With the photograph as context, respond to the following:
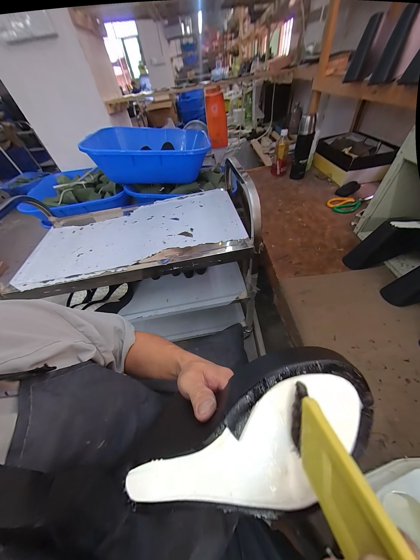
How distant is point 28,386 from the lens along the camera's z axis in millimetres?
168

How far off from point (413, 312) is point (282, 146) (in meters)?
0.841

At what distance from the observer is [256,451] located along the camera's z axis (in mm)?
125

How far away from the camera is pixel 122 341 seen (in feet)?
1.147

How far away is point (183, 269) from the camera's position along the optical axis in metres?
0.582

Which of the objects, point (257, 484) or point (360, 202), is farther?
point (360, 202)

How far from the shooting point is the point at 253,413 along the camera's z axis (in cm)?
12.8

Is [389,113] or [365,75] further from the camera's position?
[389,113]

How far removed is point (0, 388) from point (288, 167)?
3.974 feet

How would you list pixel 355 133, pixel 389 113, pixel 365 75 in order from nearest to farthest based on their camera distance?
1. pixel 365 75
2. pixel 389 113
3. pixel 355 133

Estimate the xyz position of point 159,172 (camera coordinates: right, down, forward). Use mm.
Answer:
(-254, -540, 899)

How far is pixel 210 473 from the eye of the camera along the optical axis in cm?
13.3

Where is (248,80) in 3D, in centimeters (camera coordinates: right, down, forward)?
(26.3, -136.8, 122.8)

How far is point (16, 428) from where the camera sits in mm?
149

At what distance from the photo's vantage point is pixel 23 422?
0.503 feet

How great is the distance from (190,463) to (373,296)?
1.714 ft

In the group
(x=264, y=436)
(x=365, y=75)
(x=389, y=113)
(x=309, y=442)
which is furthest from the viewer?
(x=389, y=113)

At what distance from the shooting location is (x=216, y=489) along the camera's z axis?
0.130m

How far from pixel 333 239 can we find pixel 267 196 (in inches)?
14.50

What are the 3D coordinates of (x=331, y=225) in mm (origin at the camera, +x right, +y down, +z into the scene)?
(430, -193, 634)

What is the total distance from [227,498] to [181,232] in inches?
25.42

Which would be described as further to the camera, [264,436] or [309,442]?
[264,436]

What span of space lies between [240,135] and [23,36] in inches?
52.84
